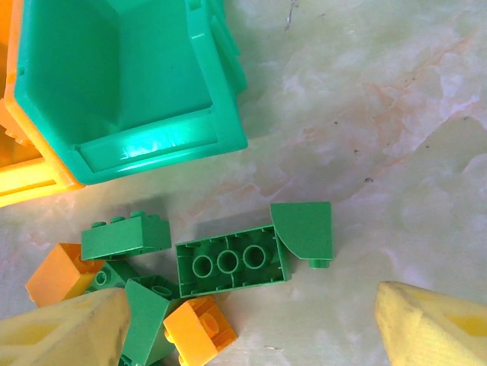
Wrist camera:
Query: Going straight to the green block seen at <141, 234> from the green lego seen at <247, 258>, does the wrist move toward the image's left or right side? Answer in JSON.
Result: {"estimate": "left"}
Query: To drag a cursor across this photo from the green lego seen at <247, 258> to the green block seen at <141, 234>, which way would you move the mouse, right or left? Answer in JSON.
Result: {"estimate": "left"}
